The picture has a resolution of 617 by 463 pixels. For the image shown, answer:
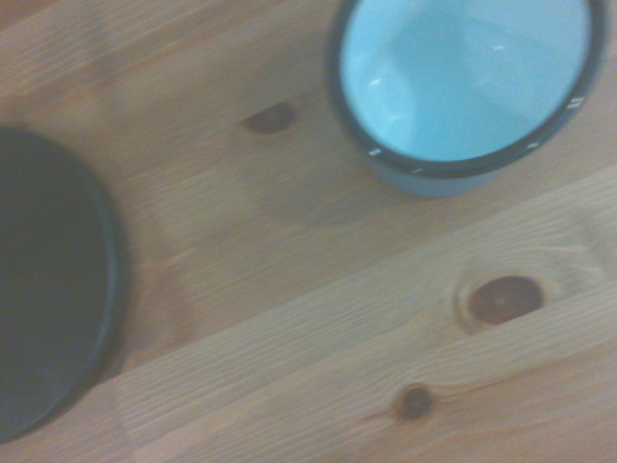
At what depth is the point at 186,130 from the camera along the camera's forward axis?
29.5cm

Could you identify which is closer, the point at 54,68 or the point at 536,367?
the point at 536,367

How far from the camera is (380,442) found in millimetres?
265

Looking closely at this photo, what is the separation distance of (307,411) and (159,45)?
197 millimetres

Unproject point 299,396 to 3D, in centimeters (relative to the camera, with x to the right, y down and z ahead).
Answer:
(-0.3, 7.4, 27.3)

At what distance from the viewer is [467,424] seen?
0.260 m

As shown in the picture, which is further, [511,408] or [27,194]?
[27,194]

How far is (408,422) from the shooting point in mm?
264

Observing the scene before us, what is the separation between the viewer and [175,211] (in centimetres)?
29.2

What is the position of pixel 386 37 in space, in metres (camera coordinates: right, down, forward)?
(0.033, -0.083, 0.242)

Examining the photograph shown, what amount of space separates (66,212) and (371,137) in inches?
6.33

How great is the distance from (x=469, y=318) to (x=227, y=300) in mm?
114

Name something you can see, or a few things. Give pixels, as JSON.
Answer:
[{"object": "mug", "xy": [463, 87]}]

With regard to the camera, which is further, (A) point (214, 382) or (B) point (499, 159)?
(A) point (214, 382)

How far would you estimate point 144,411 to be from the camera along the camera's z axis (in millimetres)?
285

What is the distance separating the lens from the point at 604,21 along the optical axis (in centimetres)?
19.2

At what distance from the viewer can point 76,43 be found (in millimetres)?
310

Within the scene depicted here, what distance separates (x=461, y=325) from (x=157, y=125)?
0.178 m
